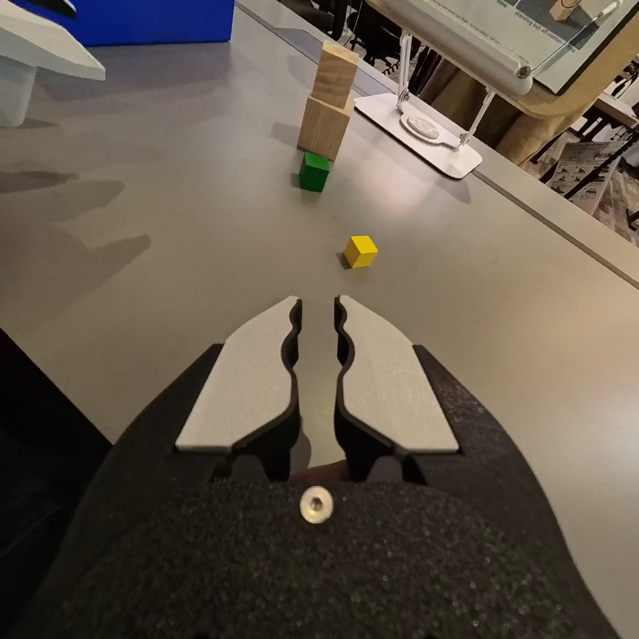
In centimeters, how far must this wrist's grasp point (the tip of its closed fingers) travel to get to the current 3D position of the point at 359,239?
12.2

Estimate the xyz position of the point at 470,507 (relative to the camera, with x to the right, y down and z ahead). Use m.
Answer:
(0.030, 0.037, 0.053)

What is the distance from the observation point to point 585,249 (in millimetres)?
440

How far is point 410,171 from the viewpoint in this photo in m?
0.389

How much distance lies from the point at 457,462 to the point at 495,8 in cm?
48.4

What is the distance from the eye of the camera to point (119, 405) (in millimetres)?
141

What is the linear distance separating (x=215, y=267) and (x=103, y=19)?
0.339 meters

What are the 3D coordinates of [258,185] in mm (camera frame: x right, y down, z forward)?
(-61, -134, 268)

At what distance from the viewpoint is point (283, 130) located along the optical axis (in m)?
0.338

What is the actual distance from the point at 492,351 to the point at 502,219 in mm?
261

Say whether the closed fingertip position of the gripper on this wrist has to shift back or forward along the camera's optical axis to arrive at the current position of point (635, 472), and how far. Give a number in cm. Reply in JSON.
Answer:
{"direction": "forward", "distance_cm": 8.2}

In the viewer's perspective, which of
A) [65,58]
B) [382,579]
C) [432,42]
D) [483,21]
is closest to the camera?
[382,579]

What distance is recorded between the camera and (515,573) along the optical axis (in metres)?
0.042

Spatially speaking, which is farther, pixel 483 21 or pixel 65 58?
pixel 483 21

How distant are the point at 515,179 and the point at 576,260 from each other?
7.93 inches

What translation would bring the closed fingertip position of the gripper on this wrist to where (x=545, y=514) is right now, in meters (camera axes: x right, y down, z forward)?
(0.044, 0.047, -0.091)

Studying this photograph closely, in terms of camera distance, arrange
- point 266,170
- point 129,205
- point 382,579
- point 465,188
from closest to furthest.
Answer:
point 382,579 → point 129,205 → point 266,170 → point 465,188

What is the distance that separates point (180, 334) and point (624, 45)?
1.671 ft

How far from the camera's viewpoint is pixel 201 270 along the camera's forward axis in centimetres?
19.8

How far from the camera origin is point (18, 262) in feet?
0.530

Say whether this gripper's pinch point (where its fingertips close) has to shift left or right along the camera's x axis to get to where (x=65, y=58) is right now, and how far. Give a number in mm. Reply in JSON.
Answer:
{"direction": "left", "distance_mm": 136}

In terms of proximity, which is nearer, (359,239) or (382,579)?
(382,579)

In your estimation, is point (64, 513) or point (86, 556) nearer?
point (86, 556)

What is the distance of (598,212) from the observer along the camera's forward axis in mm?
2915

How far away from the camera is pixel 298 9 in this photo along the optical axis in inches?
55.82

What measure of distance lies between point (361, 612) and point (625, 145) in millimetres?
2073

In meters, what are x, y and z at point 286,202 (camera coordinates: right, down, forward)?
(-0.033, -0.117, 0.268)
